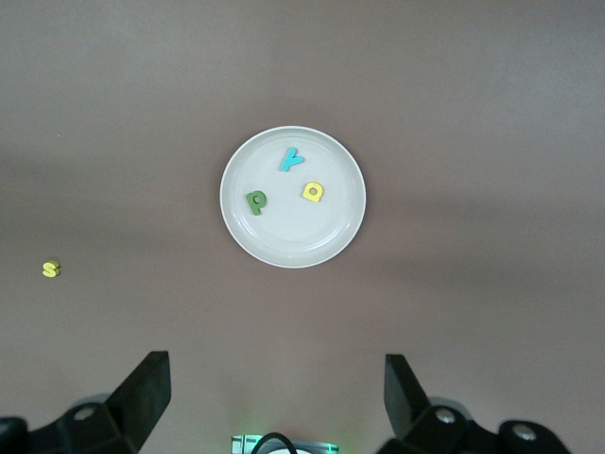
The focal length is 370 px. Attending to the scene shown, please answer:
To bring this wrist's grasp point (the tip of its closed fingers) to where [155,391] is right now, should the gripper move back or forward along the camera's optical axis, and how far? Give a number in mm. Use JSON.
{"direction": "back", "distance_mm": 29}

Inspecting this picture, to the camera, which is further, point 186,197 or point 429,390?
point 429,390

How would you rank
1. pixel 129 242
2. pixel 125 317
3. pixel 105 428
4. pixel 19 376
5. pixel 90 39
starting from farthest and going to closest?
pixel 19 376, pixel 125 317, pixel 129 242, pixel 90 39, pixel 105 428

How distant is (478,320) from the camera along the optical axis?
1.883 feet

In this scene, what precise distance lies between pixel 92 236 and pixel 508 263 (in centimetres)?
62.8

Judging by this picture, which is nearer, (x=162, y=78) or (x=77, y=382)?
(x=162, y=78)

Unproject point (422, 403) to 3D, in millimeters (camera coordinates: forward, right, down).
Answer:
(114, 37, 55)

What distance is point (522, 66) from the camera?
0.462 m

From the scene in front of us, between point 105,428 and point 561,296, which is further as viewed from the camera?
point 561,296

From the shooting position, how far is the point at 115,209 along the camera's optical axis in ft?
1.763

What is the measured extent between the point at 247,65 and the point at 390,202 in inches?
10.54

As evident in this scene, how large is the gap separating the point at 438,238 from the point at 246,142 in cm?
30.6

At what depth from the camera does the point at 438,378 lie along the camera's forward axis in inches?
23.99

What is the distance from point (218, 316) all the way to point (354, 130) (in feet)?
1.167

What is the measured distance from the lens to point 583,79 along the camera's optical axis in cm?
46.5

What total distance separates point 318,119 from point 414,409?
16.83 inches

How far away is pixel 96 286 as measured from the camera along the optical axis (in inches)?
22.75

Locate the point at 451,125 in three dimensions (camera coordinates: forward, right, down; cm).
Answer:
(48.7, 19.6, -13.8)

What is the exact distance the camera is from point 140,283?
0.574 meters

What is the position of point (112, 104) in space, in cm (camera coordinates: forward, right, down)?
(49.2, -26.1, -16.8)

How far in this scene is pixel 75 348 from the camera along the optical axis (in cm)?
61.7

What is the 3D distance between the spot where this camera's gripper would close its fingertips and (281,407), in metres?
0.540

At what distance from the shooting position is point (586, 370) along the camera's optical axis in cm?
59.5

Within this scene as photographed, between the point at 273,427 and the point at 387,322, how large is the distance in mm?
289

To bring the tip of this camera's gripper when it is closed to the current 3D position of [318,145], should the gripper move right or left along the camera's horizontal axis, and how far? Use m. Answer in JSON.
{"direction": "right", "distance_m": 0.028}

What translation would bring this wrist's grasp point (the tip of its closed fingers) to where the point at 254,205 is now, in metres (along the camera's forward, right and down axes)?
(0.355, -0.060, -0.092)

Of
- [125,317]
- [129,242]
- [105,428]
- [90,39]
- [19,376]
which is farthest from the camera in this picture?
[19,376]
